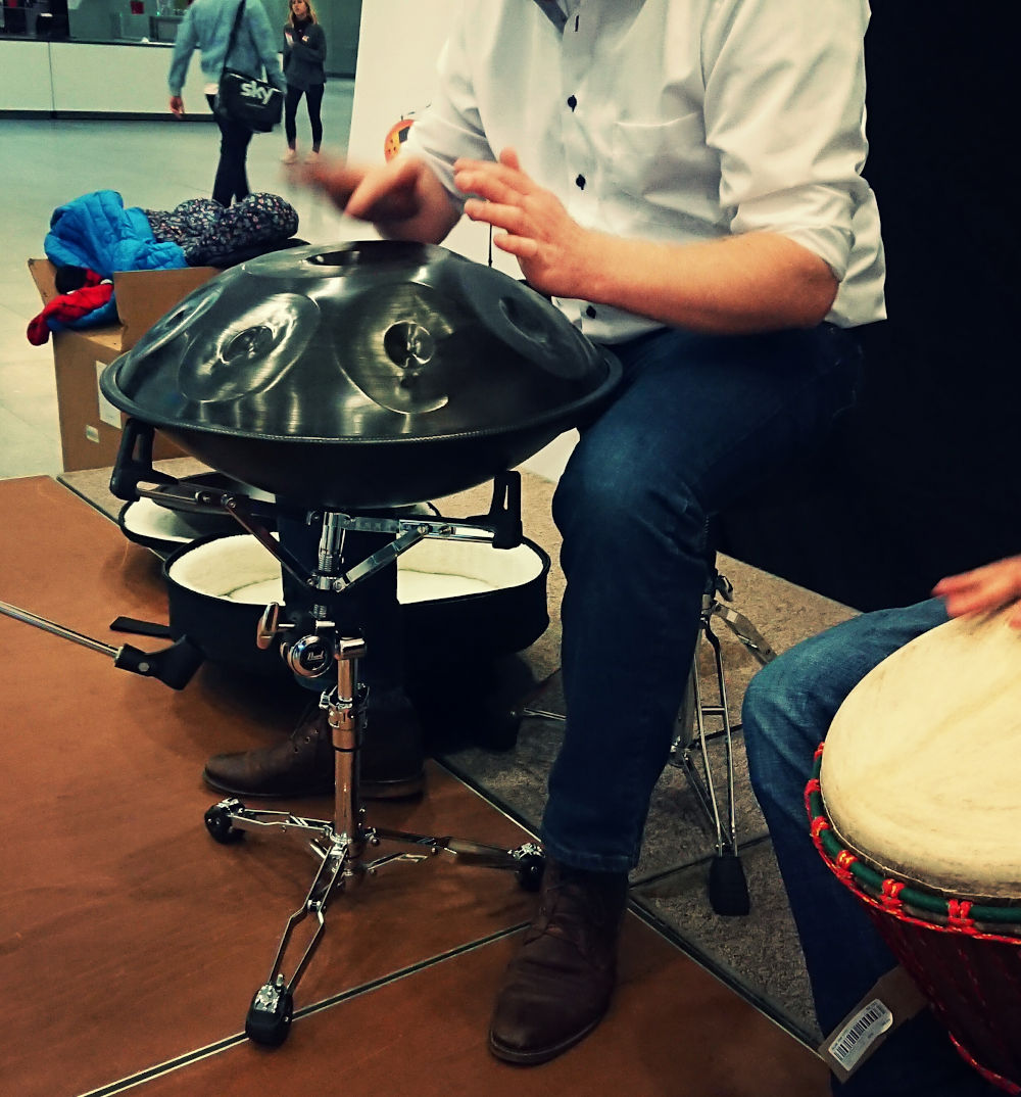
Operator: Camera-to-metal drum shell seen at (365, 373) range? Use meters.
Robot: 1.89 m
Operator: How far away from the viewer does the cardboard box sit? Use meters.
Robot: 3.45 m
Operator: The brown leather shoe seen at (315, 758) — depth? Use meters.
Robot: 2.33 m
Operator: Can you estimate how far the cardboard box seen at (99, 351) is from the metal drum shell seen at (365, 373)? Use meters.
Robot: 1.68 m
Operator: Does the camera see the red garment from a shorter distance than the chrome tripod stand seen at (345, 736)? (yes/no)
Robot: No
